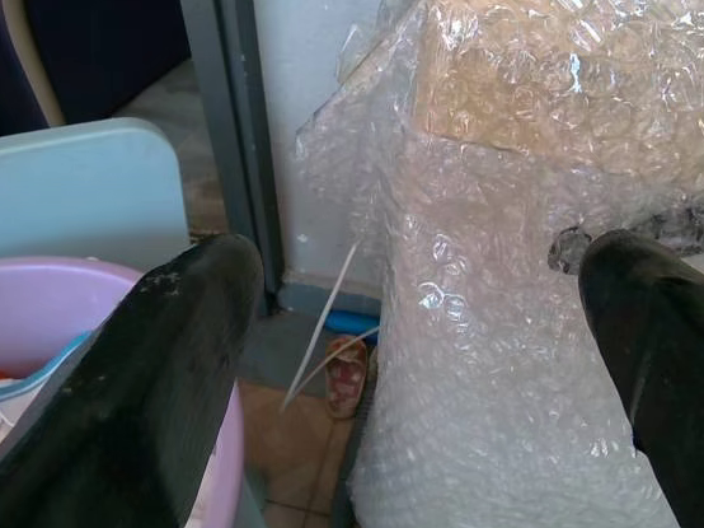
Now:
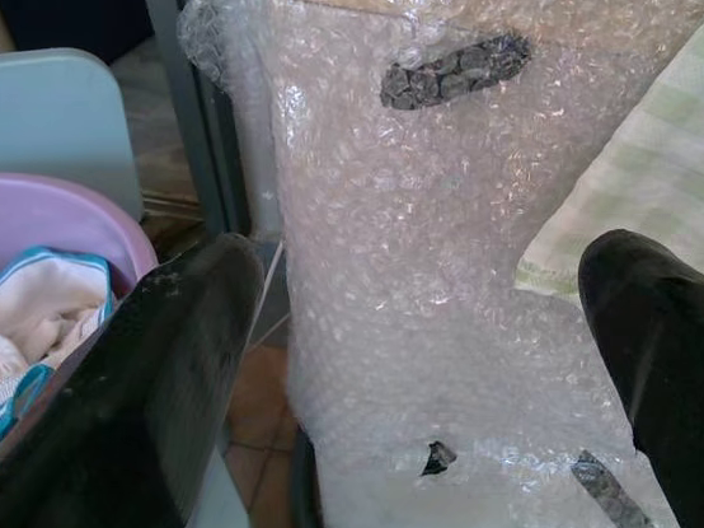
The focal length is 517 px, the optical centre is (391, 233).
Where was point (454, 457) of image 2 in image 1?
out of view
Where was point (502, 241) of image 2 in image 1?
hidden
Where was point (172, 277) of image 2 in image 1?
on the gripper
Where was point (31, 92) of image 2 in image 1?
[87, 167]
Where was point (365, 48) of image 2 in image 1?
[534, 205]
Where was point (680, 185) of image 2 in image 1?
out of view
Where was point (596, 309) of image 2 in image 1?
on the gripper
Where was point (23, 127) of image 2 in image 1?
[77, 203]
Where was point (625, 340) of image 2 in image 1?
on the gripper
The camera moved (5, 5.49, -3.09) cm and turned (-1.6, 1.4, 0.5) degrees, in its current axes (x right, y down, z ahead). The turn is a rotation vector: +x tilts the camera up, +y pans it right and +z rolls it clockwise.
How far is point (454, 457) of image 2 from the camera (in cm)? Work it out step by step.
Same point in image 1: out of view, so can't triangulate
Estimated depth: about 31.2 cm
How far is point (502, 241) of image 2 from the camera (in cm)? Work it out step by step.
Same point in image 1: hidden, so can't triangulate
Estimated depth: about 21.9 cm
